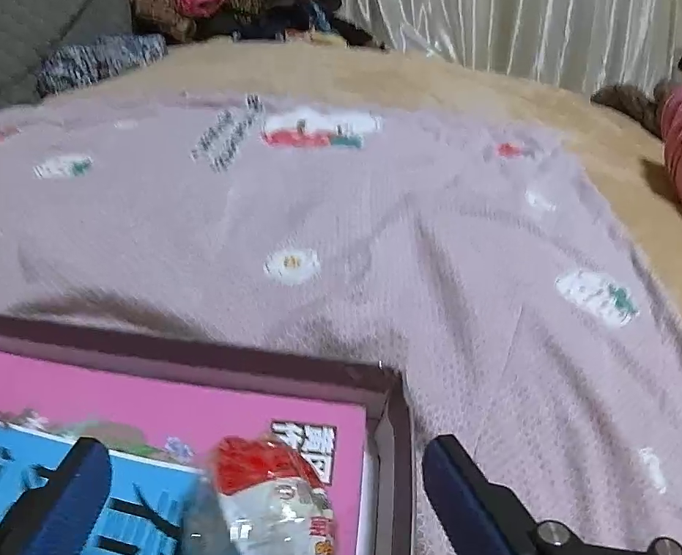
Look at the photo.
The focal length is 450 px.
Query: Which is further into the scene, the spot at pixel (297, 498) or the spot at pixel (545, 376)? Tell me briefly.
Result: The spot at pixel (545, 376) is farther.
Query: What's the as-the-crow-flies distance from the spot at pixel (266, 101) to the pink book located at (157, 394) (meters)? Tell me briefly.
Result: Roughly 0.519 metres.
